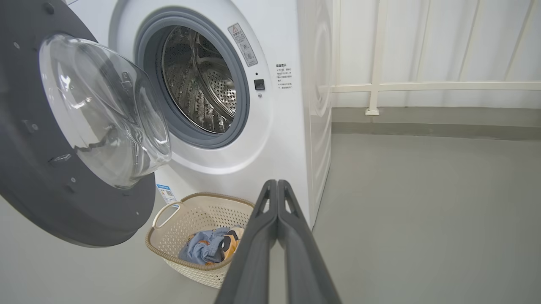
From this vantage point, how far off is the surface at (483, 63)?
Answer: 85.9 cm
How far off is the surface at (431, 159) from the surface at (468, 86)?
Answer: 40.5 cm
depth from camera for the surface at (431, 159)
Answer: 82.9 cm
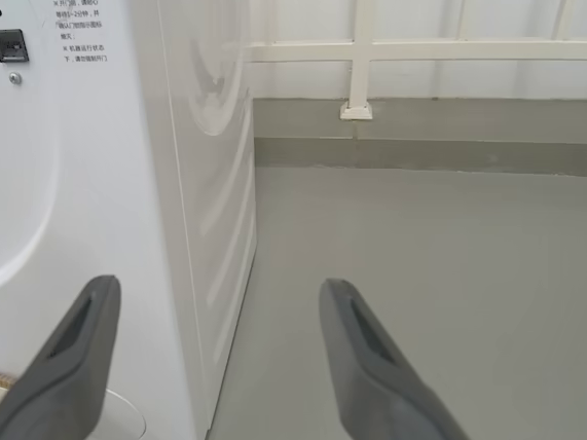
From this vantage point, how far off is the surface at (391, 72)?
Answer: 119.8 cm
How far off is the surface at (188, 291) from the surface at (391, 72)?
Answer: 91.9 cm
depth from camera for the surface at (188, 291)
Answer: 42.7 cm
